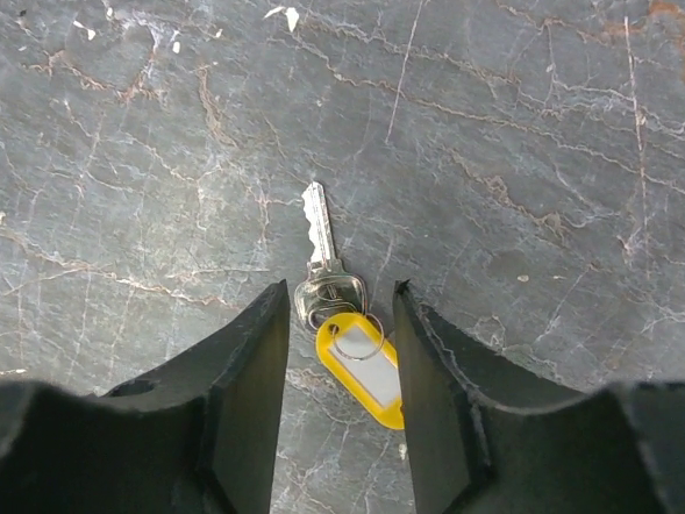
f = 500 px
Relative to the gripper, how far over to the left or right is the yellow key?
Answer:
0.2 cm to the right
